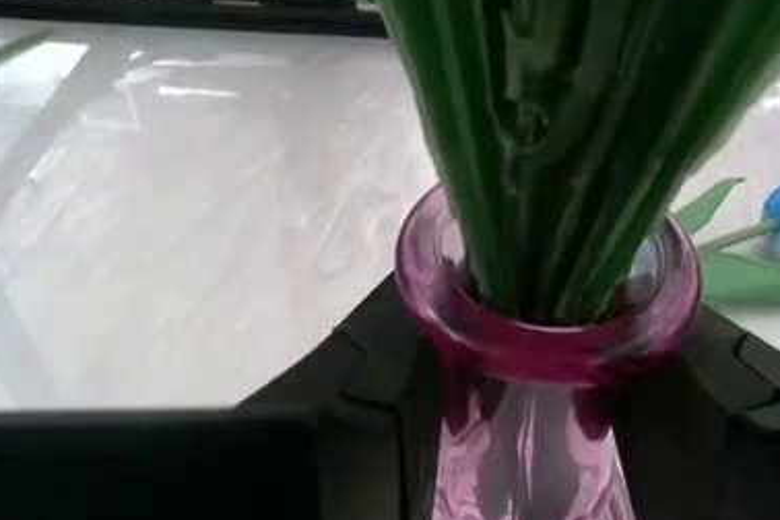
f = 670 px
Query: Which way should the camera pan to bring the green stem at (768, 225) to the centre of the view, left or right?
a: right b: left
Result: a
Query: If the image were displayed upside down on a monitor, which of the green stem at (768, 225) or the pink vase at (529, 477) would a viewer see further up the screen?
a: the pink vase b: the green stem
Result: a
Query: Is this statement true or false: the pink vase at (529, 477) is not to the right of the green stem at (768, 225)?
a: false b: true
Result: b
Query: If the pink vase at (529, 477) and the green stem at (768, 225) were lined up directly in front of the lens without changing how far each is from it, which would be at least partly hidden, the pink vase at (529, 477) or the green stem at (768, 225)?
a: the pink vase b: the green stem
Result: b
